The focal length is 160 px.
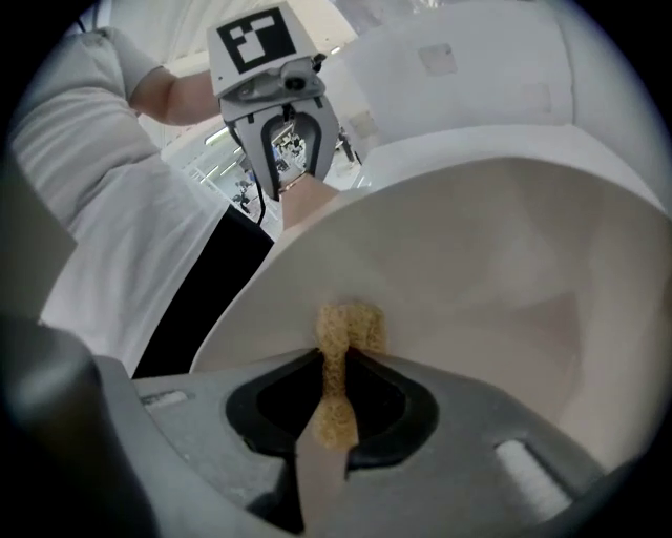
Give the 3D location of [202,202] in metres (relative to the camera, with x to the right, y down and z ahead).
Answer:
(-0.213, -0.105, 0.195)

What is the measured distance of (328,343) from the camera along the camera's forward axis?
4.05 inches

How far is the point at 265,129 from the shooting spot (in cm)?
12.3

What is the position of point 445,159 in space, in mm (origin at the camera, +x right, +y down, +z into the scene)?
(148, -150, 166)

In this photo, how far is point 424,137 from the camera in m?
0.212

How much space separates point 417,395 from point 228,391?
2.90 inches

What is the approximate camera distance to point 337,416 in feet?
0.304

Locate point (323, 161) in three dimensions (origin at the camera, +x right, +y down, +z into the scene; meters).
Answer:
(-0.015, -0.120, 0.157)

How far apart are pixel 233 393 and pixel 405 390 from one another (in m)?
0.068

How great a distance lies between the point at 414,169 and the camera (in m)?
0.188

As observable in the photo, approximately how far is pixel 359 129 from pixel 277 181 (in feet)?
0.988

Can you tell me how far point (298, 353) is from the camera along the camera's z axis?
9.6 cm

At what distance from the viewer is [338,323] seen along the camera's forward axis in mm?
109

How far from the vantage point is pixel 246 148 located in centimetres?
12.7

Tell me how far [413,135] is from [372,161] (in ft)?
0.413

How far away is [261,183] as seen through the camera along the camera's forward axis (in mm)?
149
